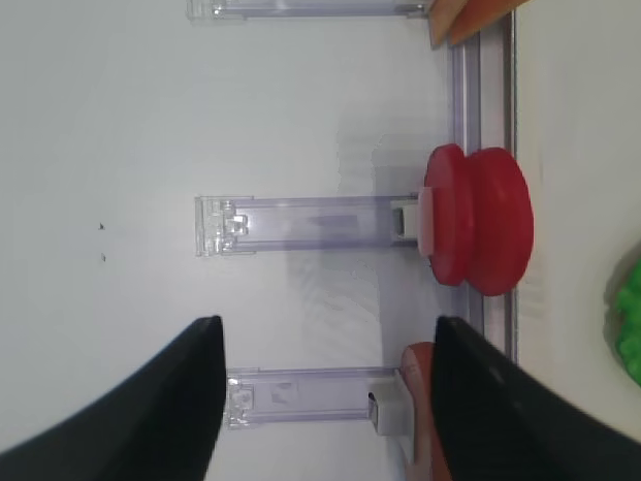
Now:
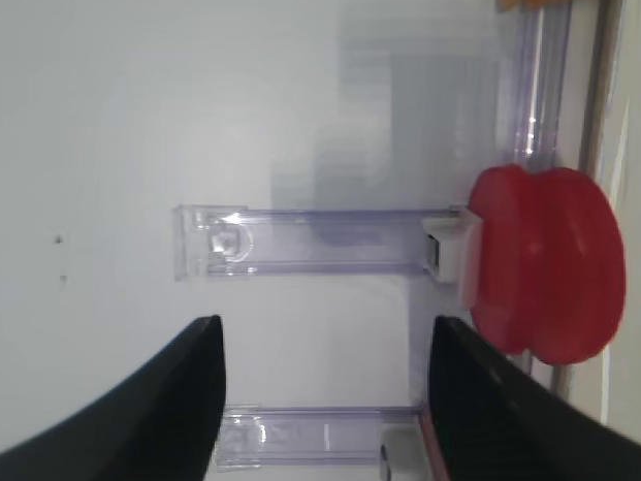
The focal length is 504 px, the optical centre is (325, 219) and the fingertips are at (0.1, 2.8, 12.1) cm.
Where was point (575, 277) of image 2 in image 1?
[498, 218]
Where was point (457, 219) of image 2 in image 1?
[416, 199]
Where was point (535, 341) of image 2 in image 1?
[475, 275]
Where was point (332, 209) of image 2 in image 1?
[320, 196]
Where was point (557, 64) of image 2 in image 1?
[478, 85]
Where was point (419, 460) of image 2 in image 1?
[402, 397]
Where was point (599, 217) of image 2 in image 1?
[512, 174]
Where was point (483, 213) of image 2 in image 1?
[432, 183]
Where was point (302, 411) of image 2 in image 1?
[299, 371]
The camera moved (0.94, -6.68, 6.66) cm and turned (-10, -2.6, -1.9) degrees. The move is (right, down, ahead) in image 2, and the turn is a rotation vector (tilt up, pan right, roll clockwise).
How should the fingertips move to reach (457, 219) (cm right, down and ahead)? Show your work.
In image 1: (416, 199)
Lens distortion: small
With the camera's turn undone = (416, 199) rotated by (10, 2.6, 1.9) degrees = (444, 112)
Disparity in y = 112 - 219 = -107 px
Pixels from centre = 112 - 219 = -107 px
Depth = (focal length * move down - pixels from centre * move ahead) / disparity = (504 * (-6.68) - (-107) * 6.66) / (-107) = (-3366.72 - (-712.62)) / (-107) = -2654.1 / (-107) = 24.8 cm
Right of the camera = (x - centre x) * depth / focal length = (457 - 325) * 24.8 / 504 = 6.5 cm
Down from the camera = (y - centre y) * depth / focal length = (219 - 219) * 24.8 / 504 = 0.0 cm
Offset = (right, down, depth) - fingertips = (6.5, 0.0, 24.8) - (0.1, 2.8, 12.1) = (6.4, -2.8, 12.7) cm
Is that point where the fingertips would close? no
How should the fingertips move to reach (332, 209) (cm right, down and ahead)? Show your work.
In image 1: (320, 196)
Lens distortion: small
With the camera's turn undone = (320, 196) rotated by (10, 2.6, 1.9) degrees = (345, 106)
Disparity in y = 106 - 209 = -103 px
Pixels from centre = 106 - 219 = -113 px
Depth = (focal length * move down - pixels from centre * move ahead) / disparity = (504 * (-6.68) - (-113) * 6.66) / (-103) = (-3366.72 - (-752.58)) / (-103) = -2614.14 / (-103) = 25.4 cm
Right of the camera = (x - centre x) * depth / focal length = (332 - 325) * 25.4 / 504 = 0.4 cm
Down from the camera = (y - centre y) * depth / focal length = (209 - 219) * 25.4 / 504 = -0.5 cm
Offset = (right, down, depth) - fingertips = (0.4, -0.5, 25.4) - (0.1, 2.8, 12.1) = (0.3, -3.3, 13.3) cm
Is that point where the fingertips would close? no
